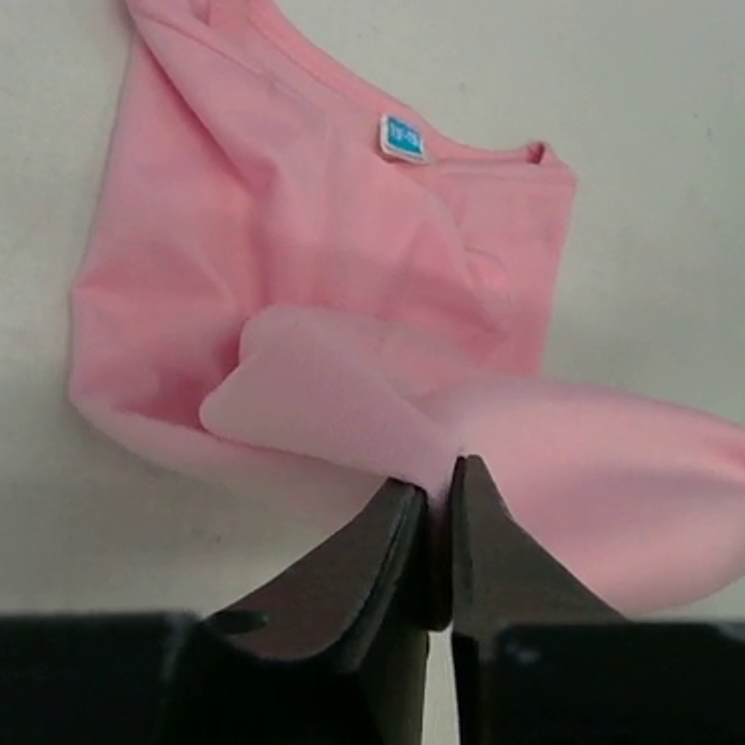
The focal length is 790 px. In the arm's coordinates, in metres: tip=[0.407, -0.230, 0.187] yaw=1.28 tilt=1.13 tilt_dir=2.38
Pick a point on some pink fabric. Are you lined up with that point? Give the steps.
Pink fabric: pixel (299, 293)
Spot straight below the gripper: (132, 441)
Offset right in the picture ≈ 0.062 m
Offset up in the picture ≈ 0.057 m
Picture right, in the arm's axes = (cos(yaw), sin(yaw)) = (cos(1.28), sin(1.28)) = (0.287, 0.958)
Picture up, in the arm's axes = (-sin(yaw), cos(yaw)) = (-0.958, 0.287)
Move = offset right · picture right + offset up · picture up = 0.062 · (0.287, 0.958) + 0.057 · (-0.958, 0.287) = (-0.037, 0.076) m
Goal = tip + move = (0.407, -0.230) + (-0.037, 0.076) = (0.370, -0.154) m
Length of the move = √((-0.037)² + 0.076²) = 0.085 m
Lined up (within 0.02 m)? 0.085 ≥ 0.02, so no
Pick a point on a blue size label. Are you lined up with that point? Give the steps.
Blue size label: pixel (401, 137)
Spot straight below the gripper: (132, 441)
Offset right in the picture ≈ 0.111 m
Offset up in the picture ≈ 0.132 m
Picture right, in the arm's axes = (cos(yaw), sin(yaw)) = (cos(1.28), sin(1.28)) = (0.287, 0.958)
Picture up, in the arm's axes = (-sin(yaw), cos(yaw)) = (-0.958, 0.287)
Move = offset right · picture right + offset up · picture up = 0.111 · (0.287, 0.958) + 0.132 · (-0.958, 0.287) = (-0.095, 0.144) m
Goal = tip + move = (0.407, -0.230) + (-0.095, 0.144) = (0.312, -0.086) m
Length of the move = √((-0.095)² + 0.144²) = 0.173 m
Lined up (within 0.02 m)? 0.173 ≥ 0.02, so no
